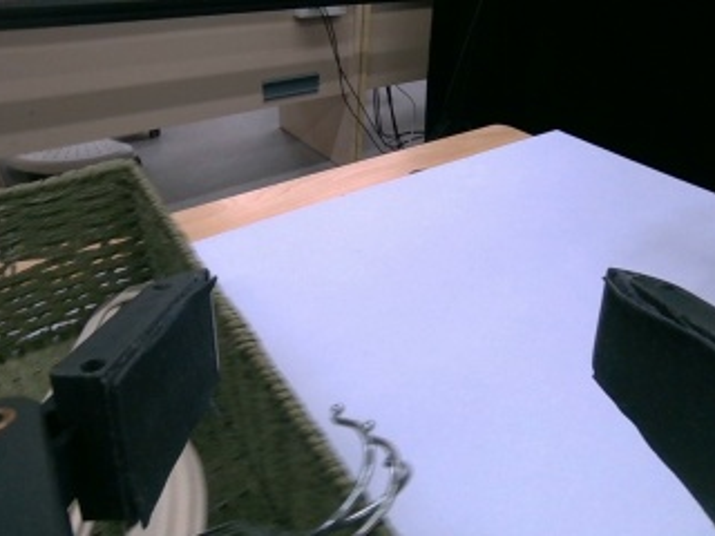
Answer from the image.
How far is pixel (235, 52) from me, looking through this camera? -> roughly 1.423 meters
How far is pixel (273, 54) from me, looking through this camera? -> roughly 1.493 meters
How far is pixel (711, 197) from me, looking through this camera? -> roughly 0.581 meters
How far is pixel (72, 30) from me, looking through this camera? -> roughly 1.159 meters
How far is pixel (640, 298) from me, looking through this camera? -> roughly 0.085 meters
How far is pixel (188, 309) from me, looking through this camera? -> roughly 0.086 meters
